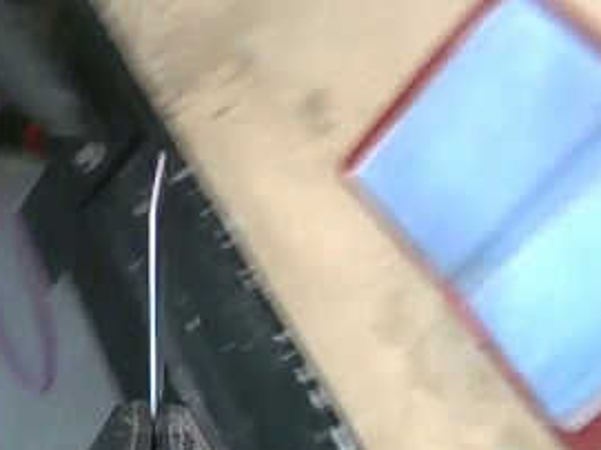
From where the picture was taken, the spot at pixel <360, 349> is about 37.8 cm away.
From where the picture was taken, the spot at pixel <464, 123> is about 35.0 cm away.
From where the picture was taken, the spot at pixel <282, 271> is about 41.0 cm away.
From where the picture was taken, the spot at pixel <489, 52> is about 34.8 cm away.
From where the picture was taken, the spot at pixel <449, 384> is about 35.1 cm away.
